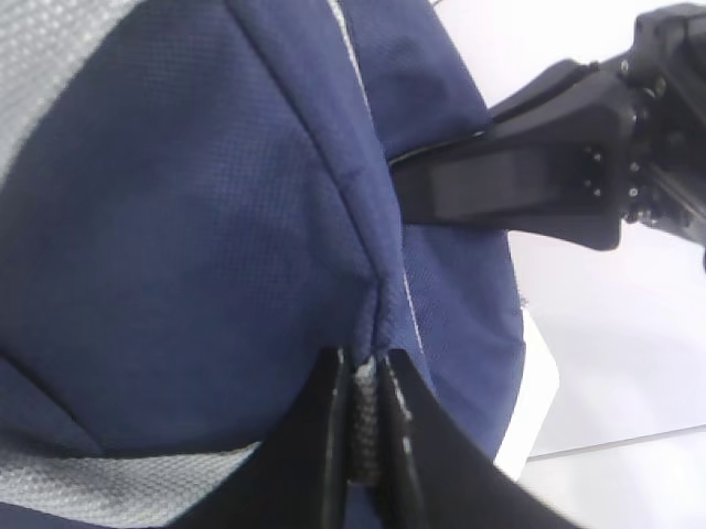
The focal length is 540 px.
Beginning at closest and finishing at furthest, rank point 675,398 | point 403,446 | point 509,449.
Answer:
point 403,446 → point 509,449 → point 675,398

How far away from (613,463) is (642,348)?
0.636ft

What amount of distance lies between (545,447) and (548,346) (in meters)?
0.175

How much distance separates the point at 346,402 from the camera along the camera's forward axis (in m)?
0.096

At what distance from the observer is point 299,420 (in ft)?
0.283

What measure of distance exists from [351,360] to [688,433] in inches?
34.66

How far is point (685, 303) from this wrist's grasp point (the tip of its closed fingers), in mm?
790

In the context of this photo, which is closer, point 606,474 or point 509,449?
point 509,449

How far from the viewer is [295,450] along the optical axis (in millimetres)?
78

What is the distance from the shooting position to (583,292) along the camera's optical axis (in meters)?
0.822

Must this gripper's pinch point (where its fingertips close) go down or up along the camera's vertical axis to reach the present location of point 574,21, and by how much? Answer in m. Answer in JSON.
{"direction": "up", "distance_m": 0.344}

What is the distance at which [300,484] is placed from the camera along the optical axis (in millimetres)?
69

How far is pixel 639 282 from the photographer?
784 mm

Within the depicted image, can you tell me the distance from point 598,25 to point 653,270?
0.347 meters

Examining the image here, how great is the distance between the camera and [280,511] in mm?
63

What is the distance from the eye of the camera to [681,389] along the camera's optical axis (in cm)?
78.9

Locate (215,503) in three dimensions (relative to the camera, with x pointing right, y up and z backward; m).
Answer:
(-0.016, -0.030, -0.065)

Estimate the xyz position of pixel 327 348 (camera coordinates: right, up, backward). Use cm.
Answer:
(-0.6, -2.2, -11.6)

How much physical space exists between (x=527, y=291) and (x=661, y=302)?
182mm

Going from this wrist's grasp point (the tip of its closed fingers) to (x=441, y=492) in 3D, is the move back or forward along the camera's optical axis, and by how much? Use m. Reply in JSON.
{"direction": "back", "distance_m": 0.052}

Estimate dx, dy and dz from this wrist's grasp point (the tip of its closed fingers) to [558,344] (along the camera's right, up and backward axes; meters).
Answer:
(0.317, -0.117, -0.729)

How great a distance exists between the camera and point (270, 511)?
2.47 inches

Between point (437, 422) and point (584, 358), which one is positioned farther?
point (584, 358)

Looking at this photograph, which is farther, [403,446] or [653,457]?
[653,457]

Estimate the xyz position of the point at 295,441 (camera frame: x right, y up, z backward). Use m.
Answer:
(-0.009, -0.029, -0.080)

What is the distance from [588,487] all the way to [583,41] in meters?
0.677

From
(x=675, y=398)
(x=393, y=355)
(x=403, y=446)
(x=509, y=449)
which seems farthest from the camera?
(x=675, y=398)
